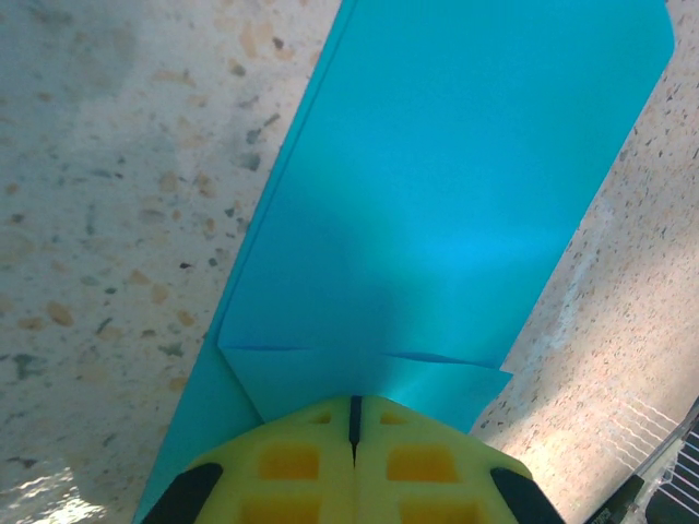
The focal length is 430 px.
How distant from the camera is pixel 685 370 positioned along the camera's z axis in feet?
1.180

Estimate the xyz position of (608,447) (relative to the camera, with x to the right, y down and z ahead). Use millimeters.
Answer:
(183, 131, 297)

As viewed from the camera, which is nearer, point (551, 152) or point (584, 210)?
point (551, 152)

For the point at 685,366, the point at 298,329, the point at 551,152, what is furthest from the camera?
the point at 685,366

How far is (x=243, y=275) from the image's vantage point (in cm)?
6.4

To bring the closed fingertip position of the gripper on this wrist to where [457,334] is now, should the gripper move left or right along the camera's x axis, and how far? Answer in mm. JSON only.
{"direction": "right", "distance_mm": 26}

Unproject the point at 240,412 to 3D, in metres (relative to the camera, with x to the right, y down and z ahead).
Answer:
(-0.019, 0.027, 0.075)

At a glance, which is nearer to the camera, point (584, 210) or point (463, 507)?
point (463, 507)

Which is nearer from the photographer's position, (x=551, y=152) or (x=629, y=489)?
(x=551, y=152)

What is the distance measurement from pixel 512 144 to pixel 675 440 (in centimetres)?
62.0

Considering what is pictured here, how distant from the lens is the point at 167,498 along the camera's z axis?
2.17 inches

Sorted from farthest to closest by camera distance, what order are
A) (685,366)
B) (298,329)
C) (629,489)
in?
(629,489) > (685,366) > (298,329)

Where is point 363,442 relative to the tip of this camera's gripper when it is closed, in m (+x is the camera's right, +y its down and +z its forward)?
(0.001, -0.005, -0.024)

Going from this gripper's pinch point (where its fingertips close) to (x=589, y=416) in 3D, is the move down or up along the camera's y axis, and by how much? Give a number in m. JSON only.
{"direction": "down", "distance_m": 0.049}

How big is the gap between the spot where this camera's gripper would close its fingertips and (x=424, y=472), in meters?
0.026

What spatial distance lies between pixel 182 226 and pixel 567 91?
0.284 ft

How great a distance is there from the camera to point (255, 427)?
0.079 metres

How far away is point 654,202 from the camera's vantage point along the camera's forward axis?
0.502ft

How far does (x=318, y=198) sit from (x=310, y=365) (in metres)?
0.033

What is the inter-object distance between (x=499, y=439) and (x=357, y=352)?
102 millimetres

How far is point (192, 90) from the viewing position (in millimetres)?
50

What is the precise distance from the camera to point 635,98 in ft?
0.370

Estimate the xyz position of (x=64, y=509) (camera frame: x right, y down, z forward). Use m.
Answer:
(-0.042, 0.037, 0.062)

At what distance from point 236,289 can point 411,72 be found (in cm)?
4.3

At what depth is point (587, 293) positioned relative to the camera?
5.91 inches

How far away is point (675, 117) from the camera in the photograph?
0.134 m

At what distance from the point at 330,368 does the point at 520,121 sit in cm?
6.4
